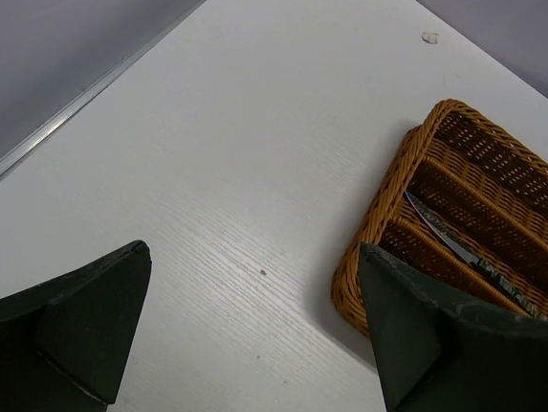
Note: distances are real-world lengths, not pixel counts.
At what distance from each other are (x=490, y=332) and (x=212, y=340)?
0.313 meters

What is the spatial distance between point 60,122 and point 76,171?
2.64 inches

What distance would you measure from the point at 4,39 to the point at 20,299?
0.320 meters

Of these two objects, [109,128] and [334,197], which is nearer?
[109,128]

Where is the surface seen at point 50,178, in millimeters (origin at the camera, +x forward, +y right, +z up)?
(353, -215, 26)

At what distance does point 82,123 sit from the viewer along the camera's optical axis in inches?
14.92

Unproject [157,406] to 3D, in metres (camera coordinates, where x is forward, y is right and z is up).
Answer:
(0.315, -0.100, -0.171)

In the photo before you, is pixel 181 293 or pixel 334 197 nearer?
pixel 181 293

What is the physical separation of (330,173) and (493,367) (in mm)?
381

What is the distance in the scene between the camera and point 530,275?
0.449m

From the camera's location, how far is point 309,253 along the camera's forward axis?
397 mm

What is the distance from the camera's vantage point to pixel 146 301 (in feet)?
1.115

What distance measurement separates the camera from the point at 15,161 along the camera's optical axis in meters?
0.362

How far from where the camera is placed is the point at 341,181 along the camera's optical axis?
436mm

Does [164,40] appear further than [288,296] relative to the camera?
Yes

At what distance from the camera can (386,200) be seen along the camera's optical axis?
36.9 cm

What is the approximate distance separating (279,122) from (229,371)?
0.272 metres

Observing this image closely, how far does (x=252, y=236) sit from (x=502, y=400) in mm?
331

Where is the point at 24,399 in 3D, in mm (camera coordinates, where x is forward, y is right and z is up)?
(72, -49, -38)

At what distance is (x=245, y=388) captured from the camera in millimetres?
338

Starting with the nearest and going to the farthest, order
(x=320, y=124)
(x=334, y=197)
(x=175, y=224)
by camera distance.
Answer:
(x=175, y=224), (x=334, y=197), (x=320, y=124)

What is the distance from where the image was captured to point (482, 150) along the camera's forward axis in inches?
18.49

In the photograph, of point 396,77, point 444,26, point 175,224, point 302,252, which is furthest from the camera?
point 444,26
